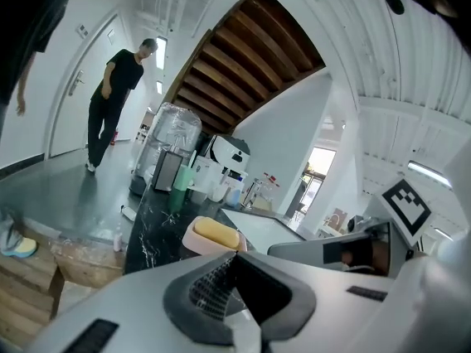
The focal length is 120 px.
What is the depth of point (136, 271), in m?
0.12
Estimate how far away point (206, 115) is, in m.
2.12
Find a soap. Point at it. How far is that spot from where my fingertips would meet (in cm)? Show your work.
Where the fingertips would meet: pixel (244, 248), depth ≈ 11.0 cm
Soap: pixel (206, 227), depth ≈ 23.2 cm
Ahead = object depth - fingertip depth = 23.2 - 11.0 = 12.2 cm
Right of the fingertips ≈ -6.3 cm
Down from the fingertips ≈ 1.6 cm
Distance = √(ahead² + right² + down²) = √(12.2² + (-6.3)² + 1.6²) = 13.8 cm
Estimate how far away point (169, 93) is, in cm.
158.5
